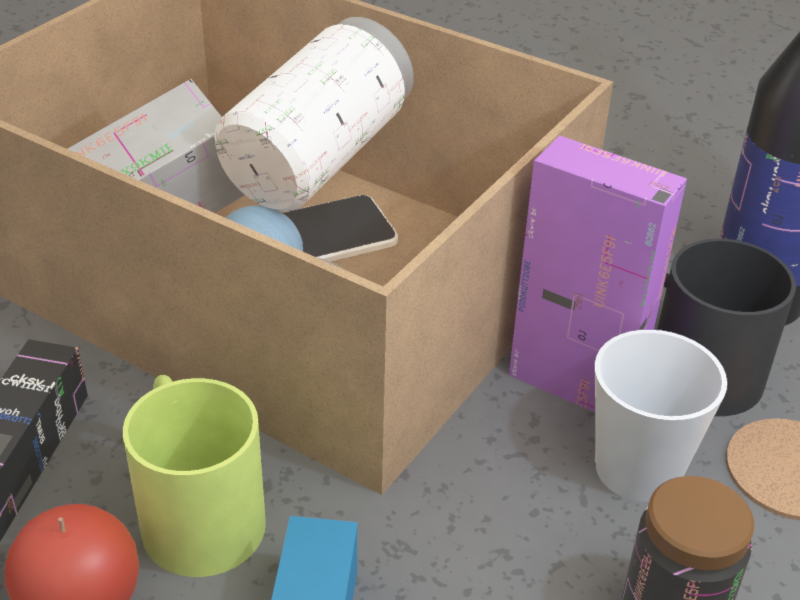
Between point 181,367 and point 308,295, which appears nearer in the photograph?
point 308,295

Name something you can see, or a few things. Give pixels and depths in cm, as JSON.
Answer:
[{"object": "cup", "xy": [656, 388], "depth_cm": 78.6}]

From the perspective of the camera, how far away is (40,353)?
2.610 feet

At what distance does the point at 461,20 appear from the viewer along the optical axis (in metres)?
1.298

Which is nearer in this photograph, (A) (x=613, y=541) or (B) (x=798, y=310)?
(A) (x=613, y=541)

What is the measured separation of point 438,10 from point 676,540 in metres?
0.836

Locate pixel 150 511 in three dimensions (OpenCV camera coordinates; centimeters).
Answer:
(-14.7, 12.4, 68.8)

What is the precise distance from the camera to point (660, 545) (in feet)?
2.067

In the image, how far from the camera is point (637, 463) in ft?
2.433

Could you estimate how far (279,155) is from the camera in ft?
2.590

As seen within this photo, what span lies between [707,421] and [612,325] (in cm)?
9.4

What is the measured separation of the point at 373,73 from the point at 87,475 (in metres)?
0.343

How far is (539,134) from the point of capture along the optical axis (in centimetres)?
91.1

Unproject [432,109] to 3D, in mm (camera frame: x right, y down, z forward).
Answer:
(27, -156, 958)

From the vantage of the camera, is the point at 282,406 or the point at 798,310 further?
the point at 798,310

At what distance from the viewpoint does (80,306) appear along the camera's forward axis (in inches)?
33.69

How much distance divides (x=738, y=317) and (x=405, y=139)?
1.126 feet

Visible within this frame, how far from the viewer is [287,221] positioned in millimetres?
839
